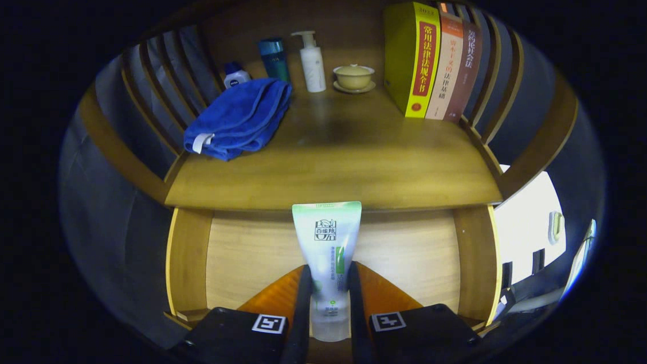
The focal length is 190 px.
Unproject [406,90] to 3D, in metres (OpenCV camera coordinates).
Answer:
(0.150, -0.199, 0.286)

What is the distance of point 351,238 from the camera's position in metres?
0.12

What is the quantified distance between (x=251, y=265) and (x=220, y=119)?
32.8 centimetres

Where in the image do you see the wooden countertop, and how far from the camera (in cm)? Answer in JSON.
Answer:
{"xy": [336, 169], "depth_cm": 27.6}

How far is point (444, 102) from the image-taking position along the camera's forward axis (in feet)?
0.89

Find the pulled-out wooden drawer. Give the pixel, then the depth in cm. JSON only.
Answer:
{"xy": [245, 255], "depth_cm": 34.3}

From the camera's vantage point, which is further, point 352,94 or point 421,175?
point 352,94

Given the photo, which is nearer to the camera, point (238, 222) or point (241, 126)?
point (241, 126)

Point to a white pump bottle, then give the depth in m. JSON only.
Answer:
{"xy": [312, 63], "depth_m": 0.355}

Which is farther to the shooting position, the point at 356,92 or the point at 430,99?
the point at 356,92

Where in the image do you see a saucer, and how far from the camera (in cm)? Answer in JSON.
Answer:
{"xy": [354, 89], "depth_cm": 38.4}

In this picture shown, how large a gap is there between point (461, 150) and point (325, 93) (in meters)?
0.35

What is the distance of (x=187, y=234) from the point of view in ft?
0.98

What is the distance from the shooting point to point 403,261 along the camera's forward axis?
30.0 cm

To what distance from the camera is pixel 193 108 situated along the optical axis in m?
0.34

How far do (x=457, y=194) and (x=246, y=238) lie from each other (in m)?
0.41

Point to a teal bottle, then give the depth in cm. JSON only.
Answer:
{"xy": [273, 58], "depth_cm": 32.6}

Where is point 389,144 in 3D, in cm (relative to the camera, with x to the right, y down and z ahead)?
(11.1, -7.4, 29.6)

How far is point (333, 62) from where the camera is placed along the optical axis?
37.9 centimetres

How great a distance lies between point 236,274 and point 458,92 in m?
0.60

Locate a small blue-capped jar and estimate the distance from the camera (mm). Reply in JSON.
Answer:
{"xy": [236, 75], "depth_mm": 368}

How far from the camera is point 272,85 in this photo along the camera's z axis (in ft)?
1.03

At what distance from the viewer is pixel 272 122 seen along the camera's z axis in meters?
0.32
